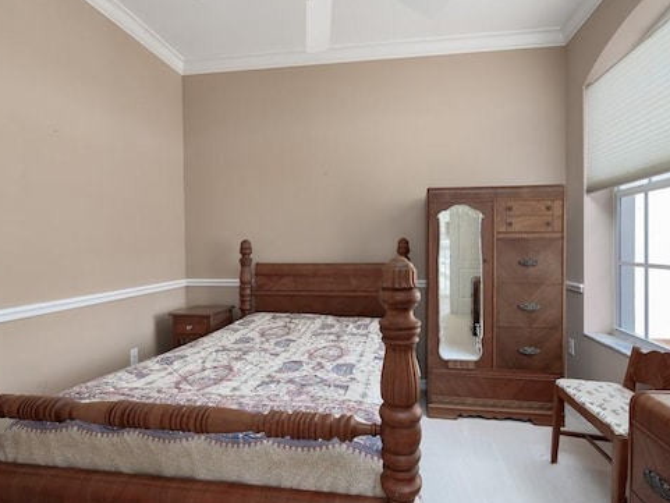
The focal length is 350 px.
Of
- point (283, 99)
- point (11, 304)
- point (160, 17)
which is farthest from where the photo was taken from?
point (283, 99)

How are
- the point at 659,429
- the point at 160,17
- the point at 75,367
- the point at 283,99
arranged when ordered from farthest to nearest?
the point at 283,99
the point at 160,17
the point at 75,367
the point at 659,429

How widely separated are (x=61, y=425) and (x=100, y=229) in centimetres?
172

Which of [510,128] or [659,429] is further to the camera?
[510,128]

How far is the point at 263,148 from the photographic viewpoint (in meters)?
3.37

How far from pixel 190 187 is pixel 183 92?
0.91m

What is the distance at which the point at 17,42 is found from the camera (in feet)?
6.71

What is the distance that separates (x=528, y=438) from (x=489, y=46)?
3054 mm

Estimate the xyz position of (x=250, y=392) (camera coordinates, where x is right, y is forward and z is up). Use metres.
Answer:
(-0.33, 1.42, -0.56)

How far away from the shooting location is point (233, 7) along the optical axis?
2654 millimetres

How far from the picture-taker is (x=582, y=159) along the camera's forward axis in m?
2.62

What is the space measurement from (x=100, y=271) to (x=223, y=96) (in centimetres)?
191

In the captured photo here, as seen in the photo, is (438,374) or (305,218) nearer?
(438,374)

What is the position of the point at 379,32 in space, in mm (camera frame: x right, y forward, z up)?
(381, 2912, 1794)

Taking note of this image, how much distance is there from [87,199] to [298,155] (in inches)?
65.1

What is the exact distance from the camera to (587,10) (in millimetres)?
2439

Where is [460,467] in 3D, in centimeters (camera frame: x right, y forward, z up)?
(74, 196, -126)

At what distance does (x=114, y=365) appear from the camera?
2688 mm

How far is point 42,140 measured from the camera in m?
2.17

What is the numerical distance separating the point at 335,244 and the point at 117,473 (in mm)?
2349

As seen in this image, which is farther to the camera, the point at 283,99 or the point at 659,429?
the point at 283,99

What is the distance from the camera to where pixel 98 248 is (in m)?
2.53

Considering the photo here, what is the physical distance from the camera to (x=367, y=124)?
10.4 ft
